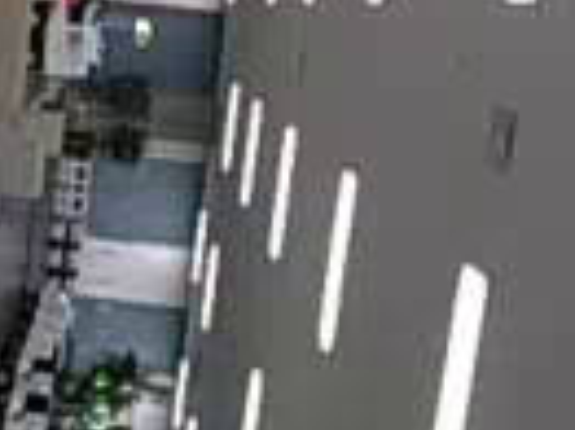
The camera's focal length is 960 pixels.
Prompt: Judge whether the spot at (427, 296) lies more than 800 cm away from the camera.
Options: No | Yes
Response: No

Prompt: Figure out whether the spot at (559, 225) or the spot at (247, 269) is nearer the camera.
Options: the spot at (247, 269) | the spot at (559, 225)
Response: the spot at (559, 225)

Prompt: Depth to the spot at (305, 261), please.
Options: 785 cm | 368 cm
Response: 785 cm

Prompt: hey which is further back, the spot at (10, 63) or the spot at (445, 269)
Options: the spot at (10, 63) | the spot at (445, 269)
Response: the spot at (10, 63)

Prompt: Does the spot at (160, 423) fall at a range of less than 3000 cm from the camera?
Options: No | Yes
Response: Yes

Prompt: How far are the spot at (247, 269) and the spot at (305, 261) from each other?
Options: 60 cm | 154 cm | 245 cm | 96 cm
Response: 245 cm

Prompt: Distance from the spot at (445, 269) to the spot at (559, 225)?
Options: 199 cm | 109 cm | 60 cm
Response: 109 cm

